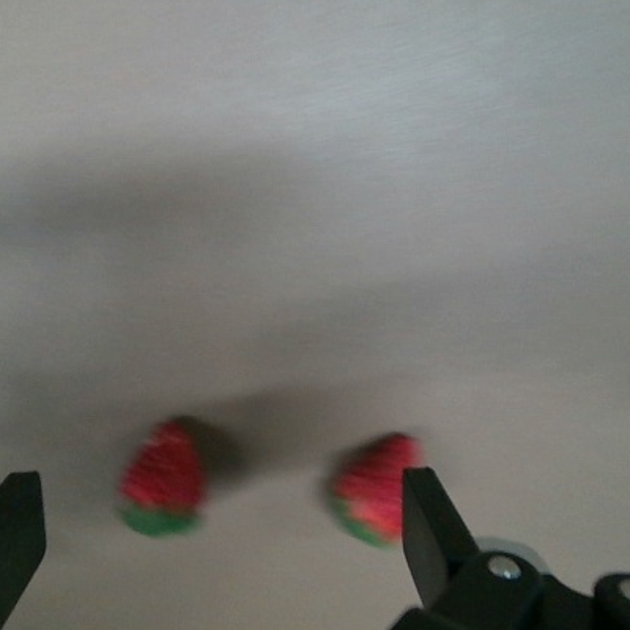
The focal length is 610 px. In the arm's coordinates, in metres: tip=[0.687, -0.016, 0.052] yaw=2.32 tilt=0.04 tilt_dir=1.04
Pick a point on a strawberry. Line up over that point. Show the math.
Strawberry: at (163, 489)
Where the gripper would land: (231, 395)
Offset right in the picture: about -0.025 m
Offset up in the picture: about -0.026 m
Picture right, in the arm's axes = (cos(yaw), sin(yaw)) = (cos(2.32), sin(2.32)) = (-0.681, 0.732)
Picture up, in the arm's axes = (-sin(yaw), cos(yaw)) = (-0.732, -0.681)
Move = offset right * picture right + offset up * picture up = -0.025 * (-0.681, 0.732) + (-0.026) * (-0.732, -0.681) = (0.036, -0.001) m
Goal = tip + move = (0.687, -0.016) + (0.036, -0.001) = (0.723, -0.017) m
Distance to move = sqrt(0.036^2 + (-0.001)^2) = 0.036 m
Lined up to begin with (within 0.02 m)? 0.036 >= 0.02, so no
